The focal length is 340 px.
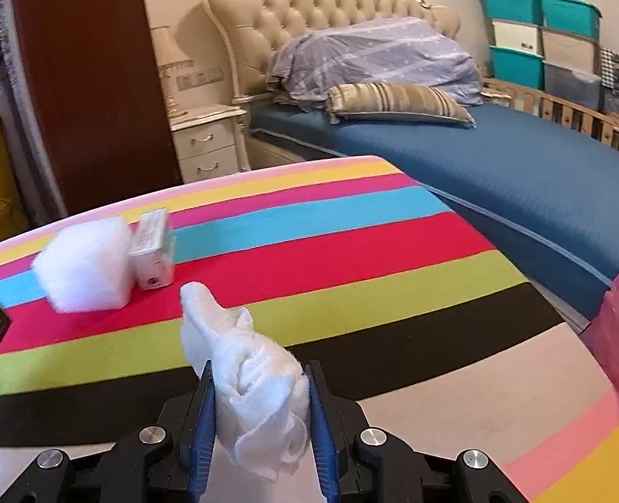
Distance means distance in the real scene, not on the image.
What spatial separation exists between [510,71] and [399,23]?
1689 mm

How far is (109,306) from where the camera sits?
8.61 inches

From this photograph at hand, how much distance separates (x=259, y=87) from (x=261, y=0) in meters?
0.55

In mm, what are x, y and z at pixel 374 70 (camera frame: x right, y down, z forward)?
(339, -885, 1480)

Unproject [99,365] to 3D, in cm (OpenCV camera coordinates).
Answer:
(-13.1, 7.0, 17.6)

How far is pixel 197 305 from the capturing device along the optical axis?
0.13 m

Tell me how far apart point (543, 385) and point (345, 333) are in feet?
0.41

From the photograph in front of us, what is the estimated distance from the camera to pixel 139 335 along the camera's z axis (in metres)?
0.20

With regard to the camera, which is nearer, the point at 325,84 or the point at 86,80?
the point at 86,80

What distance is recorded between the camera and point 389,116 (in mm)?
1166

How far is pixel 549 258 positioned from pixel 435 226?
523 mm

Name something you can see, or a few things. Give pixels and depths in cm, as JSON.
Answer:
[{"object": "nightstand", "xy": [207, 137], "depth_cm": 148.1}, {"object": "blue bed", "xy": [508, 173], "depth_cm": 77.0}, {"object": "striped cloth", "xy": [342, 267], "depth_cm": 25.0}, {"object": "small white carton", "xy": [152, 256], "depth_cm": 22.6}, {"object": "crumpled white tissue", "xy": [254, 383], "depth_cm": 10.0}, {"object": "white foam block", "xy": [86, 269], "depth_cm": 20.0}]

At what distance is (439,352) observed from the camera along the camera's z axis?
17.8cm

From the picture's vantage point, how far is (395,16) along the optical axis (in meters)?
1.92

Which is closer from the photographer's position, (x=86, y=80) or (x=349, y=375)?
(x=349, y=375)

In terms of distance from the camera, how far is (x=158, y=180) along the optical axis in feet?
2.22

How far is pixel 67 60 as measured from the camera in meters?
0.46

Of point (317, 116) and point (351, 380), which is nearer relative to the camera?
point (351, 380)
